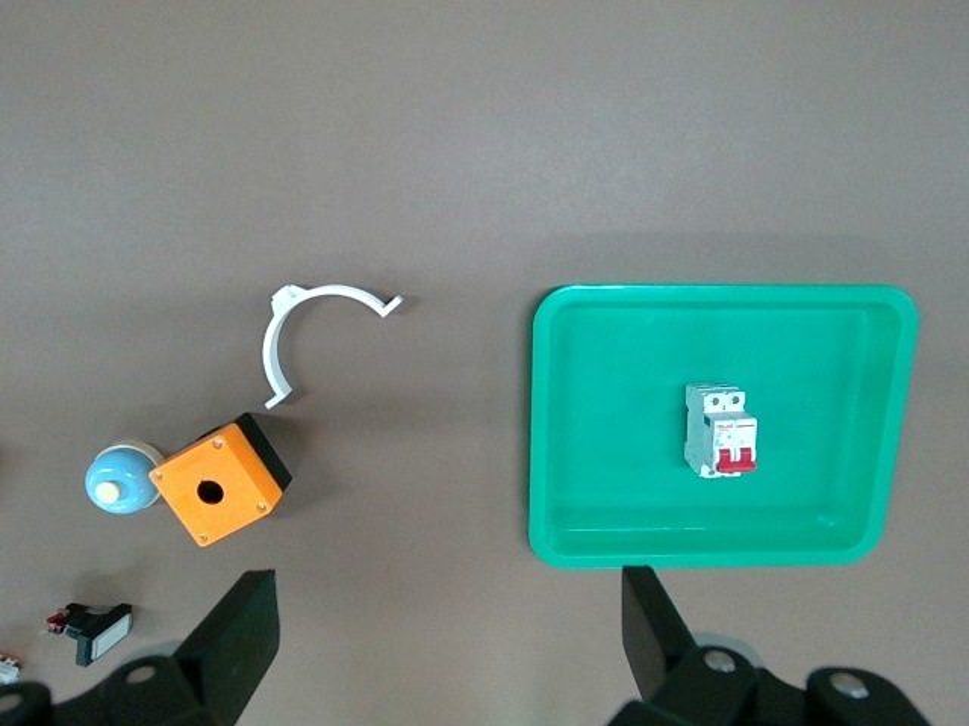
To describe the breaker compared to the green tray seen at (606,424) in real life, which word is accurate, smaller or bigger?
smaller
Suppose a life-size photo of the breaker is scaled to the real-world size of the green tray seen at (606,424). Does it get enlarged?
yes
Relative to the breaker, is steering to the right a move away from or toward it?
toward
